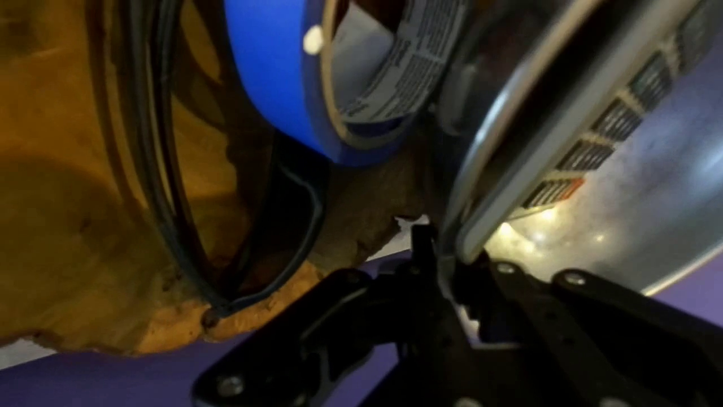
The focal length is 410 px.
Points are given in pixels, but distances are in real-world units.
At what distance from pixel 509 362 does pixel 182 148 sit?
11.9 cm

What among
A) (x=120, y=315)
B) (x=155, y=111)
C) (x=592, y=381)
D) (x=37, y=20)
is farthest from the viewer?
(x=120, y=315)

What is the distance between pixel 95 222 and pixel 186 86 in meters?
0.051

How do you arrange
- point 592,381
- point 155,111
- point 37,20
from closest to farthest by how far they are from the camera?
point 592,381, point 37,20, point 155,111

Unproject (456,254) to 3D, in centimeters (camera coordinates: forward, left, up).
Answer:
(13.1, -2.9, -1.5)

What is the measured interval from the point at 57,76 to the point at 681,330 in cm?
16.8

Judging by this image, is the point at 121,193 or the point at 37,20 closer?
the point at 37,20

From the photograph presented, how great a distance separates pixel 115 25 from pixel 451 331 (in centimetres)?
11.4

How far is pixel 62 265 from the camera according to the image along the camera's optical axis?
12.5cm

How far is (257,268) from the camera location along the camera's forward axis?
163 mm

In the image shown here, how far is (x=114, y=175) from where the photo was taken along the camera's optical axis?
0.129m

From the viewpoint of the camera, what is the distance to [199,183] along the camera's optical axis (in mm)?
150

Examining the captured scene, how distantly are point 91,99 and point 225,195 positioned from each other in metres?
0.053

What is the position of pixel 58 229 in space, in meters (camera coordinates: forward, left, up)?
(0.121, 0.089, -0.007)

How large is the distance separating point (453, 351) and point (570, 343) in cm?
2.5

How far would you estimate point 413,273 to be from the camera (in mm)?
126

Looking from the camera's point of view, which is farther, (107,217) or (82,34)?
(107,217)

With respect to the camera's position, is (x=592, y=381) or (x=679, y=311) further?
(x=679, y=311)

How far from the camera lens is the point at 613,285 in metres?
0.118

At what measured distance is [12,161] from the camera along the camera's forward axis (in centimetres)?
10.9

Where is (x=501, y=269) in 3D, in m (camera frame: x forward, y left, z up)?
(0.126, -0.042, -0.019)

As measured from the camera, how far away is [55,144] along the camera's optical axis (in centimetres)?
11.6

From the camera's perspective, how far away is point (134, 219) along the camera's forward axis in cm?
13.8
